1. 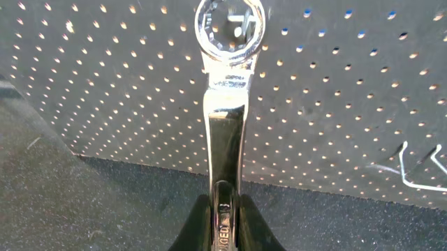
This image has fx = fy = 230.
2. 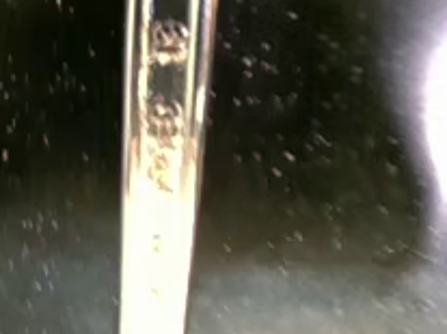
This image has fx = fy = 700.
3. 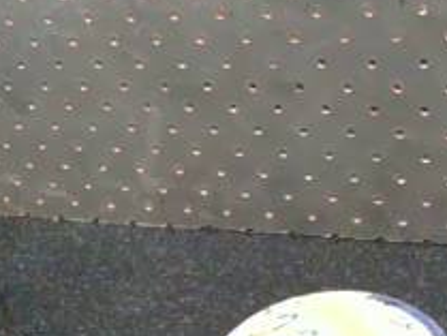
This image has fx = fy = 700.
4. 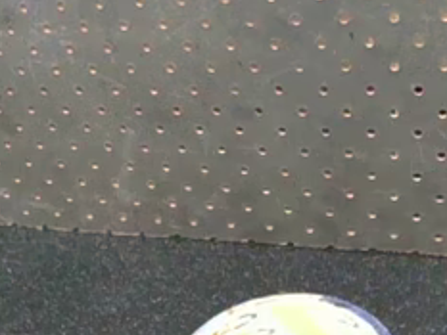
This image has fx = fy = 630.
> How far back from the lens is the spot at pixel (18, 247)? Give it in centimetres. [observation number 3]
around 46.4 centimetres
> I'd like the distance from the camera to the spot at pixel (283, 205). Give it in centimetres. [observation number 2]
around 11.9 centimetres
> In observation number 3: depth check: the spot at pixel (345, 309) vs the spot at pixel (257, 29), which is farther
the spot at pixel (257, 29)
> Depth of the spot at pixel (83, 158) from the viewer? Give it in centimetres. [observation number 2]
around 11.4 centimetres
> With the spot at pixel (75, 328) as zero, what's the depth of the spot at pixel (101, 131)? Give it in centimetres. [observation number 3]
around 6.5 centimetres
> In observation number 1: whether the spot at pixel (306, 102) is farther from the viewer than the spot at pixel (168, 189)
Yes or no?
no
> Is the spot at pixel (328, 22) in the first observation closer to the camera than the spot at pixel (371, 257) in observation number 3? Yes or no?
yes
